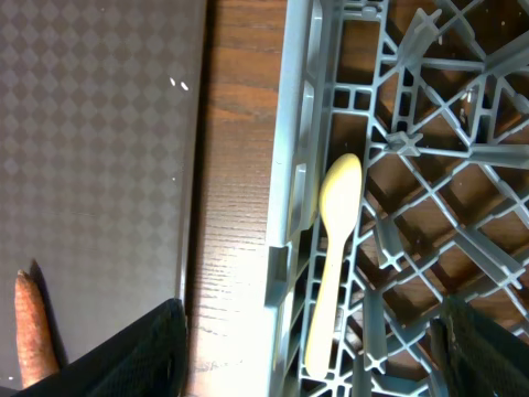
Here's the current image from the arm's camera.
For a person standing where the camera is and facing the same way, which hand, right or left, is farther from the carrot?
right

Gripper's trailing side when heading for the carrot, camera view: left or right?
right

